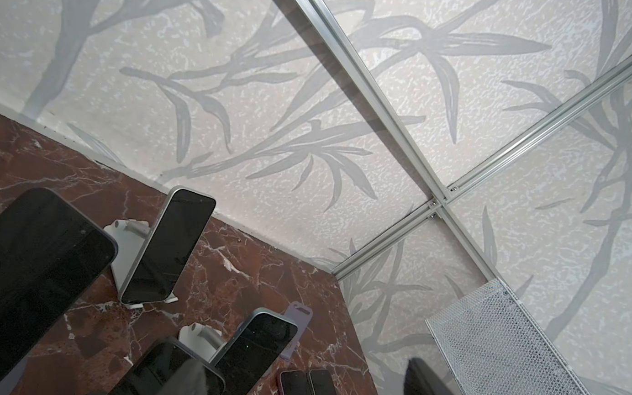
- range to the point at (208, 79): 489 mm.
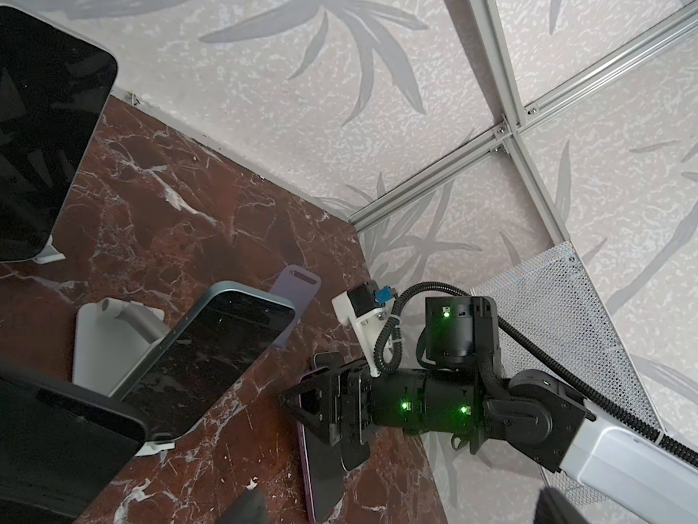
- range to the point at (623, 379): 542 mm.
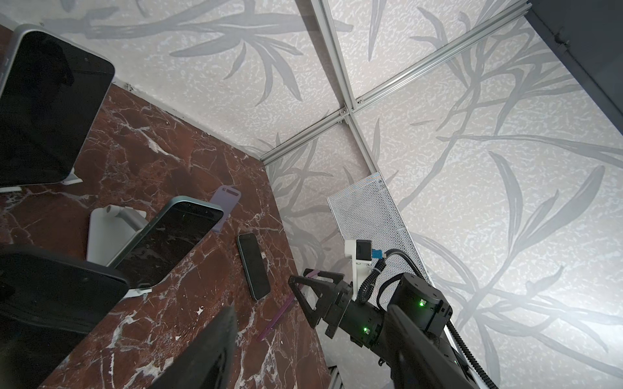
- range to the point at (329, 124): 808 mm.
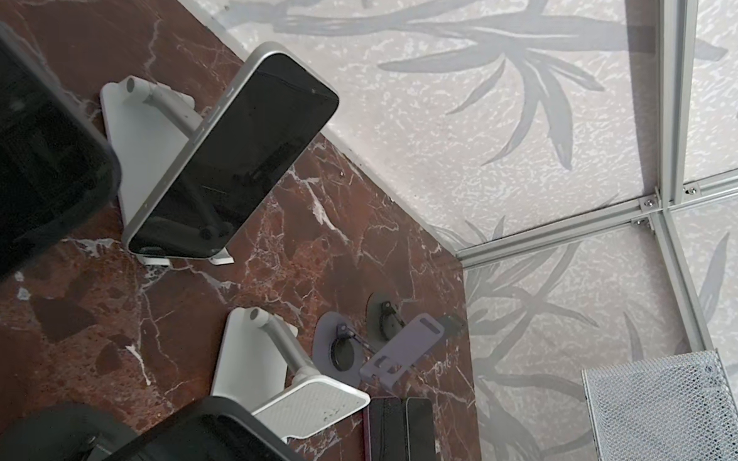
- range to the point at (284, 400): 261 mm.
